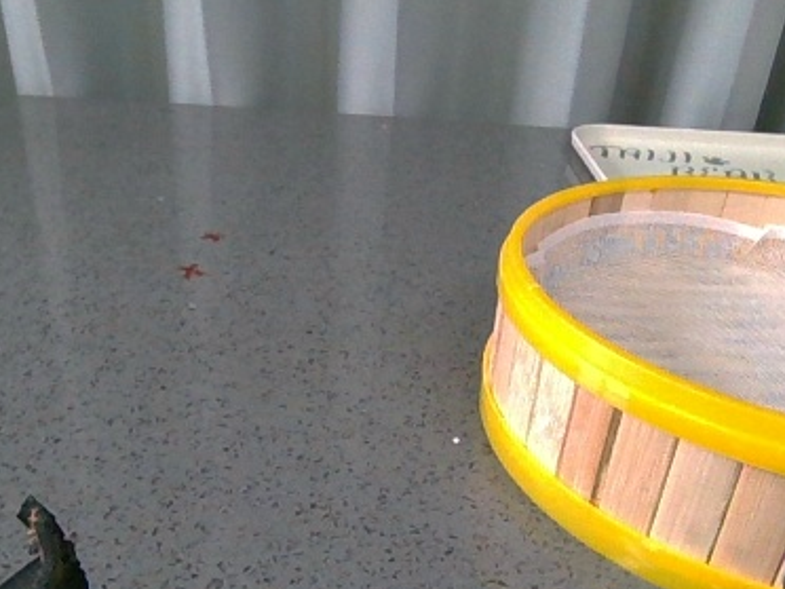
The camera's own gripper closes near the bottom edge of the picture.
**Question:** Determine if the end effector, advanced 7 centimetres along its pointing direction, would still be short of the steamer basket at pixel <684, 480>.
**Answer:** Yes.

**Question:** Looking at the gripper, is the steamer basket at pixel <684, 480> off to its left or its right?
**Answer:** Right.

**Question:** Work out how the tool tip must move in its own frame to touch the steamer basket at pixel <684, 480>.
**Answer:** Right: 8.5 centimetres, down: 7.0 centimetres, forward: 11.7 centimetres.

